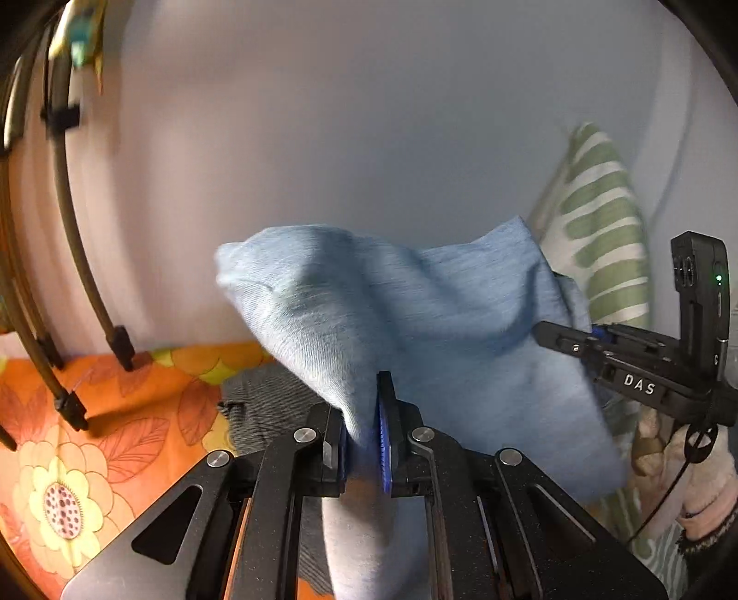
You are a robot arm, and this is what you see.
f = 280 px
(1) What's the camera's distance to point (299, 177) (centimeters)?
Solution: about 21.1 cm
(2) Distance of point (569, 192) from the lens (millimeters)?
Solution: about 315 mm
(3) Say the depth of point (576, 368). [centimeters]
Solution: about 15.1 cm
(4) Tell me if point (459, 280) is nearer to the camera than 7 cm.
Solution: no
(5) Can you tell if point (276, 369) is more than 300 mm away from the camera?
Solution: no
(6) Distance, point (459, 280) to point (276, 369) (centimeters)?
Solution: about 15.1 cm
